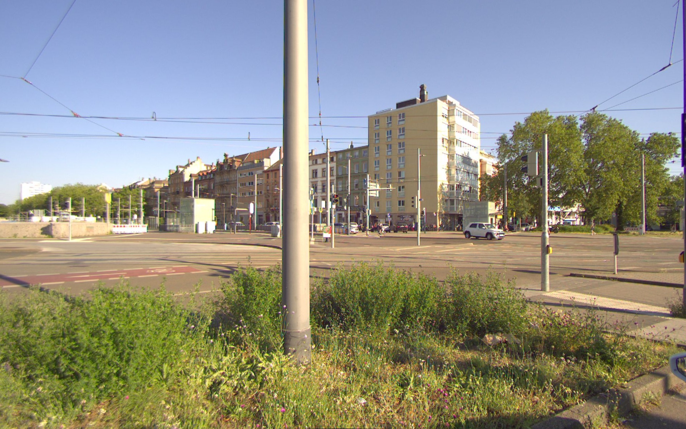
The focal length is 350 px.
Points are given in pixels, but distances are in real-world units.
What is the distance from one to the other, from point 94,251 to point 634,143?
263ft

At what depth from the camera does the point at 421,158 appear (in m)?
64.8

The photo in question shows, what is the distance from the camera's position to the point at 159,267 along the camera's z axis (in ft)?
36.1

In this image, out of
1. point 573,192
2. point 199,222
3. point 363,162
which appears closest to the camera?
point 199,222

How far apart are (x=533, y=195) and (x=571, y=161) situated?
7.48 meters

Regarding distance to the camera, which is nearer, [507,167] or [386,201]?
[507,167]

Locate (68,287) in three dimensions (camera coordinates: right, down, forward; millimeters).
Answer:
(-6212, 1511, 7884)

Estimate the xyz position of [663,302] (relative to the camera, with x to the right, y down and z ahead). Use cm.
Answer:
(534, 137, 591)

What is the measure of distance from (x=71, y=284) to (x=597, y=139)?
68.6 meters

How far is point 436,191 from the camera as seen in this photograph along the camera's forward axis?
63.2 meters

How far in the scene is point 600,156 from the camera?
203 feet

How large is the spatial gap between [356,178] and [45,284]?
6818cm

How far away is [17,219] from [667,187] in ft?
306

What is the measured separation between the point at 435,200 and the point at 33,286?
197 ft

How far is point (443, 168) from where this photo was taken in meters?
65.8

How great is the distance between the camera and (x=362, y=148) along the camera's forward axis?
74.7m

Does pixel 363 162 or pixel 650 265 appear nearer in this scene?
pixel 650 265

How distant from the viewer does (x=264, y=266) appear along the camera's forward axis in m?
5.53

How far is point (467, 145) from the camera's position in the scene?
2769 inches

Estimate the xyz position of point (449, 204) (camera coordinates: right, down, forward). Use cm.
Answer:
(1956, -224, 6605)

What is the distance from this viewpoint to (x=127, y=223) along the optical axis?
44.6 m

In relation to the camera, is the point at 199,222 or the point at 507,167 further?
the point at 507,167

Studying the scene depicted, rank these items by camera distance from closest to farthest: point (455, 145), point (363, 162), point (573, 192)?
point (573, 192), point (455, 145), point (363, 162)
